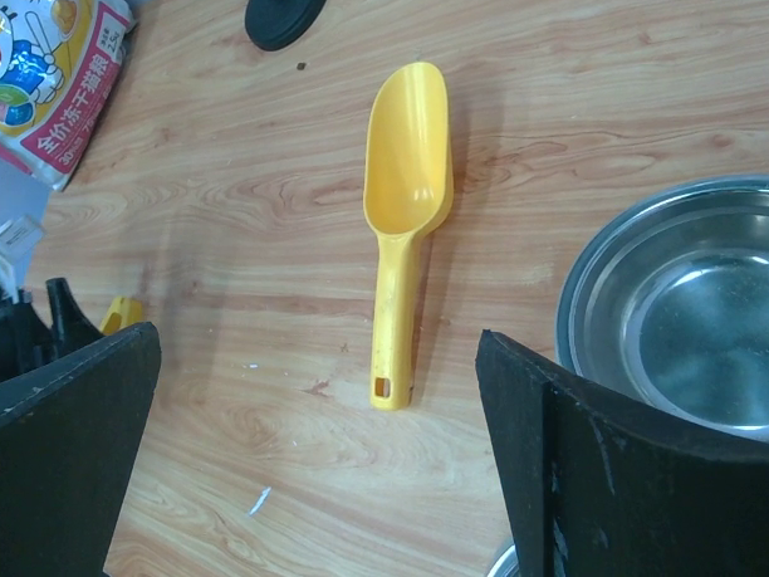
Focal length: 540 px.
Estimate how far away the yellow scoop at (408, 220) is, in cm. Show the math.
True span ≈ 22.3 cm
Edges: (408, 65), (408, 402)
Apparent span = 402 - 65 = 337 px
Depth = focal length * true span / apparent span = 540 * 22.3 / 337 = 35.7 cm
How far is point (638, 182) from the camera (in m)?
0.30
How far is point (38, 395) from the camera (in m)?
0.09
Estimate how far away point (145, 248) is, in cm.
60.8
